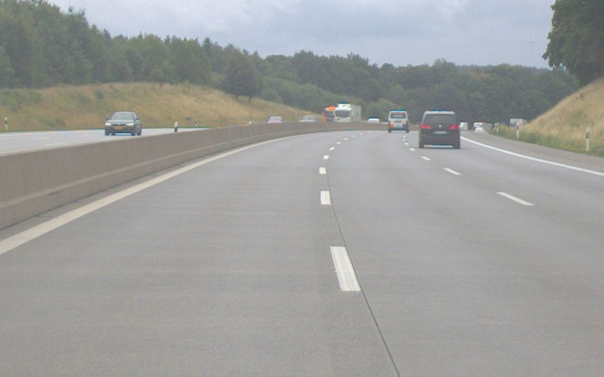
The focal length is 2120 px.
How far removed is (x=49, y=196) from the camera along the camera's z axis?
99.3 ft

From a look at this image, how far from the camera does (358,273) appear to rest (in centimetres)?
1971

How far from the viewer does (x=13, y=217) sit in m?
26.5

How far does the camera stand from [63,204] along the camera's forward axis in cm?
3145

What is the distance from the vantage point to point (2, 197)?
26026 millimetres

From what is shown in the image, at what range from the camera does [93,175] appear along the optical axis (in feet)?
119

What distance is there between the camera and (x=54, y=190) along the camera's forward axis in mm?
31068

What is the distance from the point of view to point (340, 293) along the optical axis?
1775 cm
